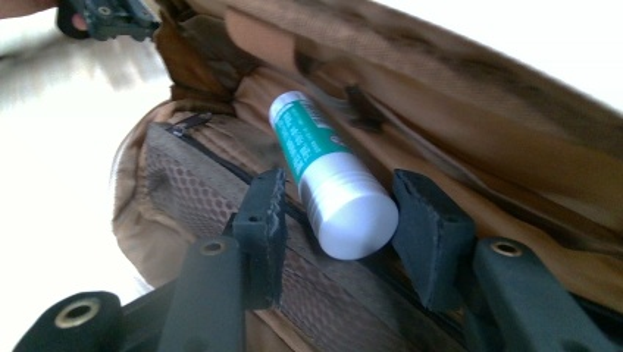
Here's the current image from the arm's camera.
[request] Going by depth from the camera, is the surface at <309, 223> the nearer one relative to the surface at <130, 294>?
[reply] yes
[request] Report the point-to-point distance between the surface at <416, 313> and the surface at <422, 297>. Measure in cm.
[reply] Just about 1.2cm.
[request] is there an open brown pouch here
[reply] yes
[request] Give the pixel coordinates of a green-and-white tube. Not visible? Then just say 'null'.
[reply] <323, 167>
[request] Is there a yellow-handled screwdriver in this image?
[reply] no
